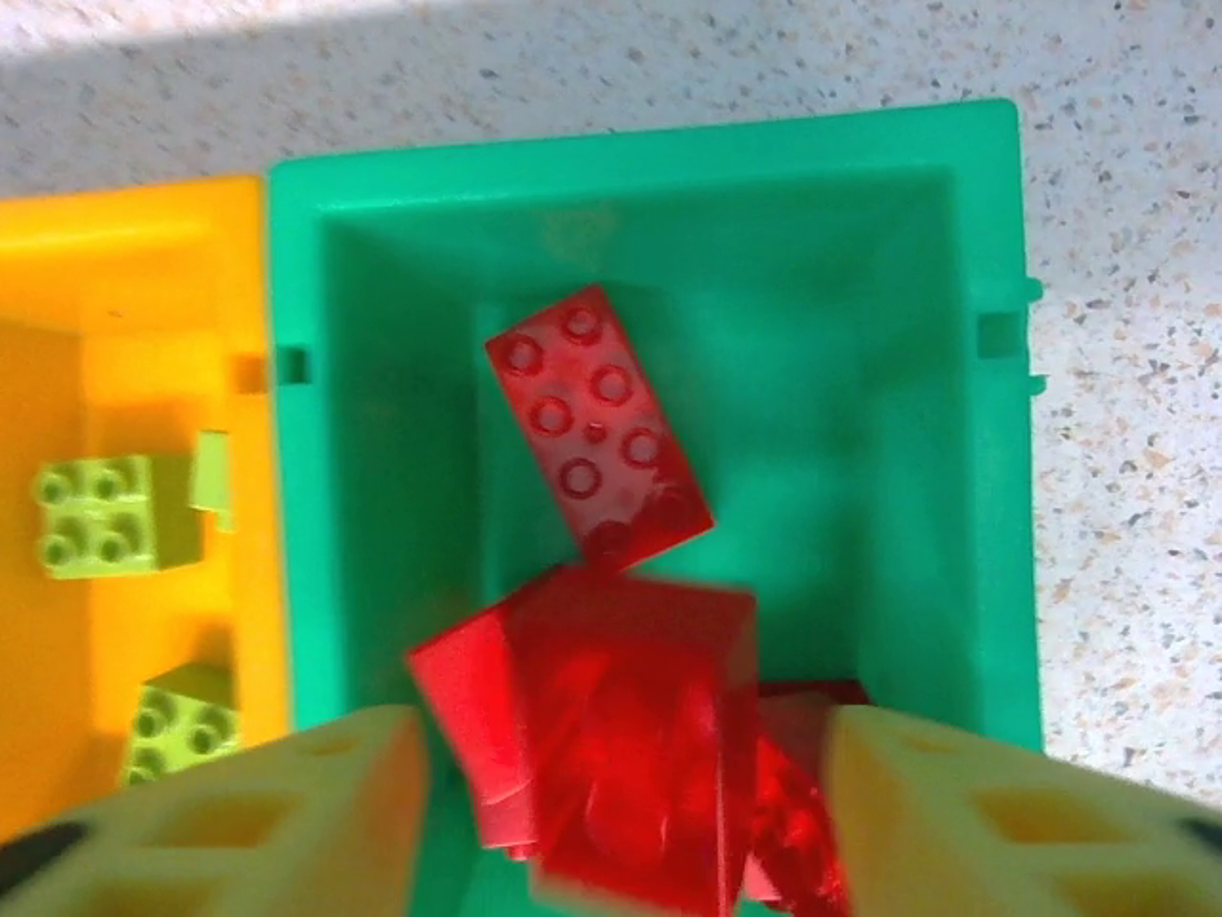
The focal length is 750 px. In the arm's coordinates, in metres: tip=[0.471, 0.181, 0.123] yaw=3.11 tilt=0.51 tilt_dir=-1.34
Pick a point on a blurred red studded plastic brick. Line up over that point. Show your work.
Blurred red studded plastic brick: at (631, 747)
Spot straight below the gripper: (641, 705)
Error right in the image ≈ -0.002 m
Error up in the image ≈ -0.006 m
Image right, in the arm's axes = (cos(yaw), sin(yaw)) = (cos(3.11), sin(3.11)) = (-1.000, 0.032)
Image up, in the arm's axes = (-sin(yaw), cos(yaw)) = (-0.032, -1.000)
Move = error right × image right + error up × image up = -0.002 × (-1.000, 0.032) + (-0.006) × (-0.032, -1.000) = (0.002, 0.006) m
Target = tip + move = (0.471, 0.181) + (0.002, 0.006) = (0.473, 0.187) m
Length of the move = √(0.002² + 0.006²) = 0.006 m
Lined up already (within 0.02 m)? 0.006 < 0.02, so yes
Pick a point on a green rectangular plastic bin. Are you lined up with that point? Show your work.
Green rectangular plastic bin: at (650, 169)
Spot straight below the gripper: (641, 705)
Error right in the image ≈ 0.001 m
Error up in the image ≈ 0.082 m
Image right, in the arm's axes = (cos(yaw), sin(yaw)) = (cos(3.11), sin(3.11)) = (-1.000, 0.032)
Image up, in the arm's axes = (-sin(yaw), cos(yaw)) = (-0.032, -1.000)
Move = error right × image right + error up × image up = 0.001 × (-1.000, 0.032) + 0.082 × (-0.032, -1.000) = (-0.004, -0.082) m
Target = tip + move = (0.471, 0.181) + (-0.004, -0.082) = (0.467, 0.099) m
Length of the move = √((-0.004)² + (-0.082)²) = 0.082 m
Lined up (within 0.02 m)? 0.082 ≥ 0.02, so no
